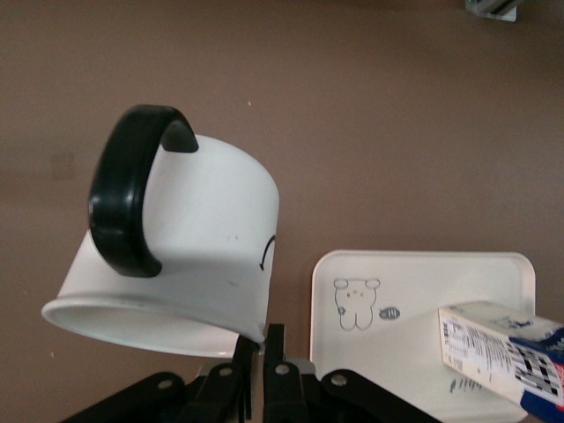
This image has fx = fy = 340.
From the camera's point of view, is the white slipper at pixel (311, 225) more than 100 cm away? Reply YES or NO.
No white slipper visible

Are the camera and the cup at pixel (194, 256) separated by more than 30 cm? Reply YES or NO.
NO

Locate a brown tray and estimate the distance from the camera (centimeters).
No brown tray in this image

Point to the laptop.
Can't see any laptop

